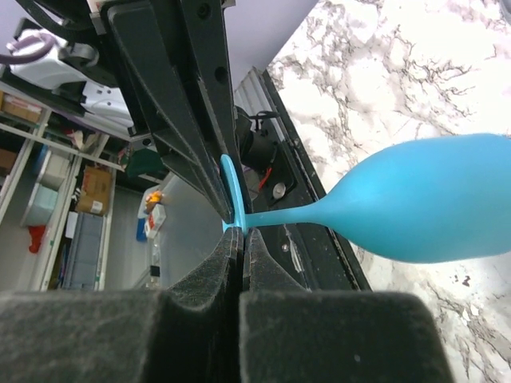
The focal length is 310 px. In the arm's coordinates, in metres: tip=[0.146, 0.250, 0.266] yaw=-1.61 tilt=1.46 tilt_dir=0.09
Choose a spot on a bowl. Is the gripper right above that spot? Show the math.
Bowl: at (435, 199)
Where the gripper would land: (455, 301)
Error right in the image ≈ 0.063 m (measured in the arm's xy plane; from this camera angle, the point appears left of the landing spot)
Error up in the image ≈ 0.018 m
Image right, in the arm's axes = (cos(yaw), sin(yaw)) = (cos(-1.61), sin(-1.61)) = (-0.039, -0.999)
Image up, in the arm's axes = (-sin(yaw), cos(yaw)) = (0.999, -0.039)
Move = error right * image right + error up * image up = 0.063 * (-0.039, -0.999) + 0.018 * (0.999, -0.039) = (0.016, -0.064) m
New position = tip + move = (0.146, 0.250) + (0.016, -0.064) = (0.162, 0.186) m
Length of the move = sqrt(0.016^2 + (-0.064)^2) = 0.066 m
Lined up (within 0.02 m)? 0.066 >= 0.02, so no
